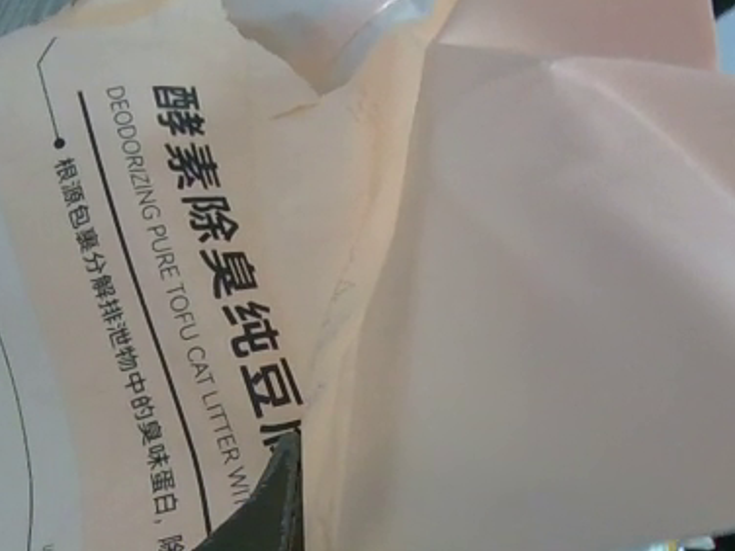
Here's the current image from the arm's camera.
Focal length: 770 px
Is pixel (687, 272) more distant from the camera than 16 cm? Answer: no
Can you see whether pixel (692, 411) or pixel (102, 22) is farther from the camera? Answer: pixel (102, 22)
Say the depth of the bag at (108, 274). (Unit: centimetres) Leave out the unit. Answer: 16.2
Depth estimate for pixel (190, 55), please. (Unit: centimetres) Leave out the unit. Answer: 17.8
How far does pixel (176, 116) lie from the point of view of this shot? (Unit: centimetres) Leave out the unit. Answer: 17.2
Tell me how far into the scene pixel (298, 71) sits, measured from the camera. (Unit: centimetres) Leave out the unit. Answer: 17.9
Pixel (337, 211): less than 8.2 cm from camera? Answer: no
